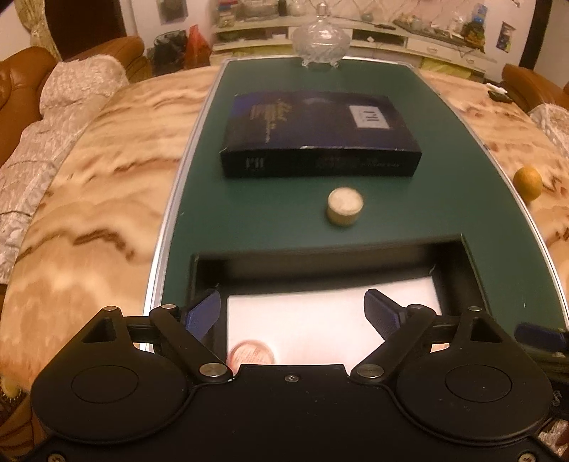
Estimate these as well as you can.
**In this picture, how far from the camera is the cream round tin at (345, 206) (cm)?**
30.6 cm

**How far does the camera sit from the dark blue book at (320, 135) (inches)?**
13.6 in

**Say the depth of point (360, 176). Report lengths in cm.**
36.9 cm

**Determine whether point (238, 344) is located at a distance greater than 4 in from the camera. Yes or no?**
Yes

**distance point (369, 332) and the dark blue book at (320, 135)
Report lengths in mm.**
254 mm

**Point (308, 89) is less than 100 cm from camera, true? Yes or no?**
Yes

